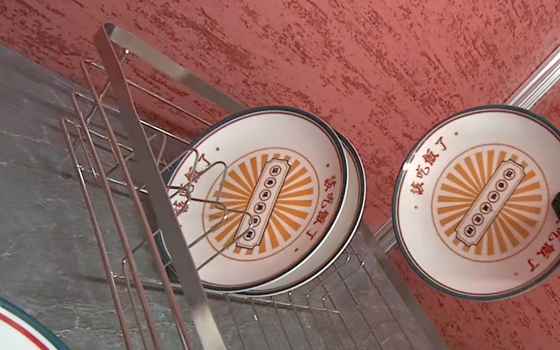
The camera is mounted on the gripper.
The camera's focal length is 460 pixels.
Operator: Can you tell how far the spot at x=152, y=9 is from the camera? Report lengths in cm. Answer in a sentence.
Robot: Seen from the camera, the spot at x=152, y=9 lies at a depth of 59.7 cm.
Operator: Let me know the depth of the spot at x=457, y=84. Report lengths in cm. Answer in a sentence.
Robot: The spot at x=457, y=84 has a depth from the camera of 81.5 cm.
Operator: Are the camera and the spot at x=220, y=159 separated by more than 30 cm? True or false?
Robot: true
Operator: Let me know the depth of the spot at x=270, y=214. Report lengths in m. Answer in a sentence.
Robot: The spot at x=270, y=214 is at a depth of 0.429 m.
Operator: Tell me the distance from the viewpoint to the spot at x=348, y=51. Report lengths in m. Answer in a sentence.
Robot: In this image, the depth of the spot at x=348, y=51 is roughly 0.700 m.
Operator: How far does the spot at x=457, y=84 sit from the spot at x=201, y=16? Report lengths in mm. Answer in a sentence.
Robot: Measured point to point, the spot at x=201, y=16 and the spot at x=457, y=84 are 456 mm apart.
